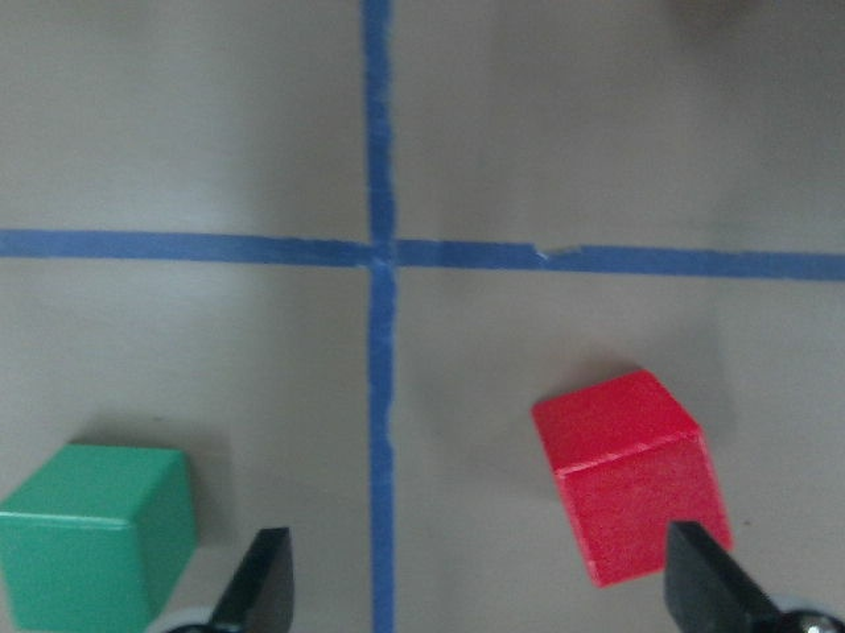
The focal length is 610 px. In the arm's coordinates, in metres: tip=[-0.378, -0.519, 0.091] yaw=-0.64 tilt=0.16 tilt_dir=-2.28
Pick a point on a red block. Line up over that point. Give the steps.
Red block: at (626, 451)
Going straight down, the gripper lands at: (460, 407)
Offset right in the picture ~ 0.051 m
Offset up in the picture ~ 0.003 m
Picture right, in the arm's axes = (cos(yaw), sin(yaw)) = (cos(-0.64), sin(-0.64)) = (0.802, -0.597)
Picture up, in the arm's axes = (-sin(yaw), cos(yaw)) = (0.597, 0.802)
Move = offset right * picture right + offset up * picture up = 0.051 * (0.802, -0.597) + 0.003 * (0.597, 0.802) = (0.043, -0.028) m
New position = tip + move = (-0.378, -0.519) + (0.043, -0.028) = (-0.335, -0.547) m
Length of the move = sqrt(0.043**2 + (-0.028)**2) = 0.051 m
Already lined up (within 0.02 m)? 0.051 >= 0.02, so no
